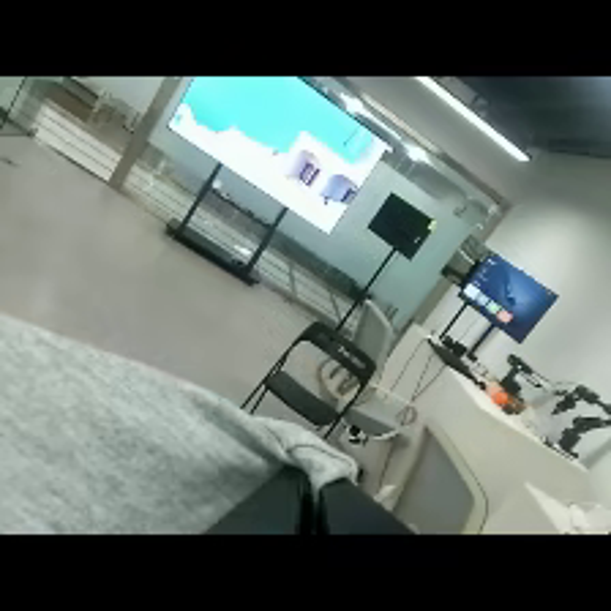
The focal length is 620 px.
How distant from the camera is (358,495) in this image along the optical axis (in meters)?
0.136

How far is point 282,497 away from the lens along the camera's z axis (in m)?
0.132
